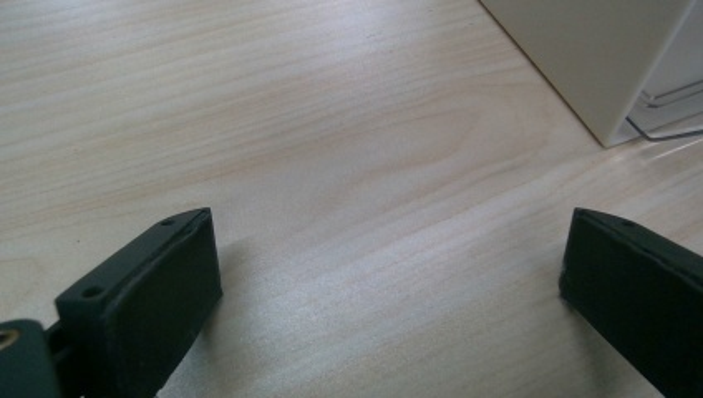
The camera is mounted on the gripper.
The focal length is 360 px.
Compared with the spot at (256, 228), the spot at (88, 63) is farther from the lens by 31 mm.
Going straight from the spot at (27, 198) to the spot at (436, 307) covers 124 mm.
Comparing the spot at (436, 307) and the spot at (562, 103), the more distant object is the spot at (562, 103).
